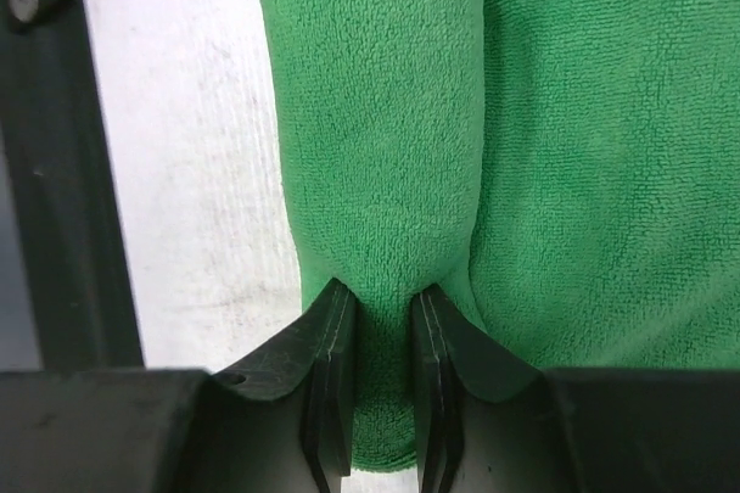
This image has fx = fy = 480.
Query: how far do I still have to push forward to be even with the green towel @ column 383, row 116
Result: 1.5 cm
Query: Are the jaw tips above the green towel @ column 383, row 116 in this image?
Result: no
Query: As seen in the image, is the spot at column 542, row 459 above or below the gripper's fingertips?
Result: below
